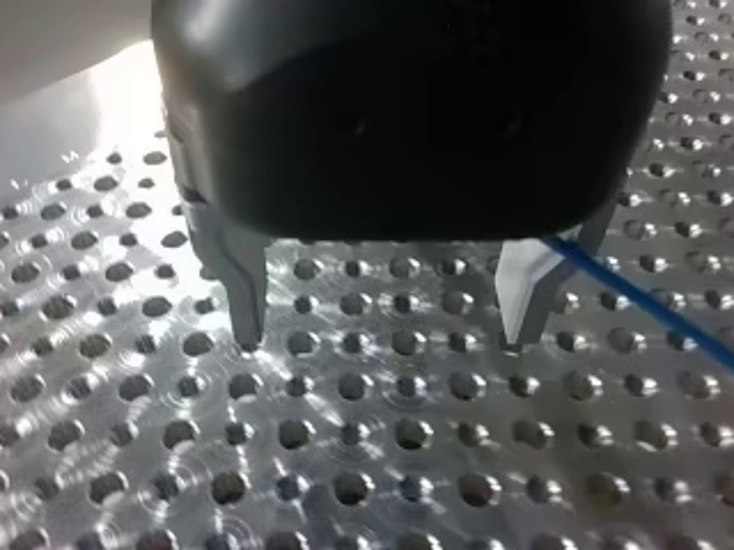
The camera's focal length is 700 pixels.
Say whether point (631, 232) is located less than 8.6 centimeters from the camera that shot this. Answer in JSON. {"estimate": false}
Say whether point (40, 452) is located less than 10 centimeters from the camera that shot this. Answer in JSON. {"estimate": false}
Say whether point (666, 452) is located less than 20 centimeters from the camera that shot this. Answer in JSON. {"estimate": true}
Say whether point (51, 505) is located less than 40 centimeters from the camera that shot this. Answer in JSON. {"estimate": true}
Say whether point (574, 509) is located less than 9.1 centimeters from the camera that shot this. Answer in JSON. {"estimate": false}
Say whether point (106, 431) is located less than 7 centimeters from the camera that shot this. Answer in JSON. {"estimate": false}
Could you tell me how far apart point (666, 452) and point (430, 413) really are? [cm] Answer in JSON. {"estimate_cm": 5.5}
